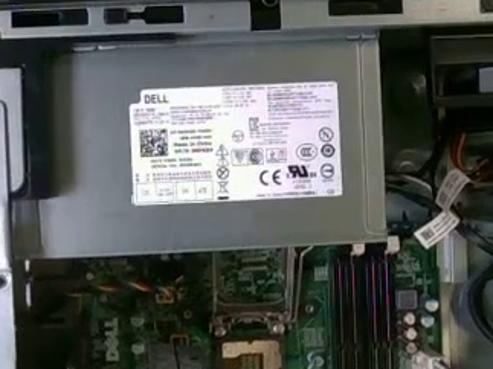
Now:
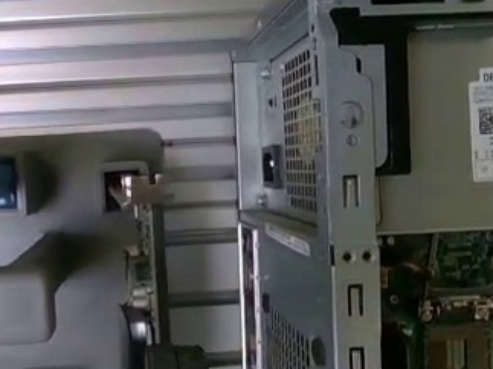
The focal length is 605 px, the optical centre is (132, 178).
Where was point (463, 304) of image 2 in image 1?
[254, 319]
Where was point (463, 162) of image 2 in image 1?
[124, 185]
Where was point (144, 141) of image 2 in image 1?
out of view
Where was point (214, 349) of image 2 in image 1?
hidden
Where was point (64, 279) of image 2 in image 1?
out of view
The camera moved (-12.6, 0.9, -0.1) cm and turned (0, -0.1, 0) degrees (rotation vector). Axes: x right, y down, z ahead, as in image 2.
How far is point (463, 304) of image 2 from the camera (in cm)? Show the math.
Same point in image 1: (254, 319)
Lens distortion: small
With the camera's turn undone = (254, 319) rotated by (0, 0.1, 0) degrees = (255, 319)
Parallax in x = 255 - 463 = -208 px
Pixels from centre = 255 - 132 = 123 px
Depth = (focal length * move right - pixels from centre * move ahead) / parallax = (605 * (-12.6) - 123 * (-0.1)) / (-208) = (-7623 - (-12.3)) / (-208) = -7610.7 / (-208) = 36.6 cm
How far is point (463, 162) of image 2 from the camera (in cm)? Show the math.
Same point in image 1: (124, 185)
Lens distortion: small
With the camera's turn undone = (124, 185) rotated by (0, 0.1, 0) degrees = (125, 185)
Parallax in x = 125 - 463 = -338 px
Pixels from centre = 125 - 132 = -7 px
Depth = (focal length * move right - pixels from centre * move ahead) / parallax = (605 * (-12.6) - (-7) * (-0.1)) / (-338) = (-7623 - 0.7) / (-338) = -7623.7 / (-338) = 22.6 cm
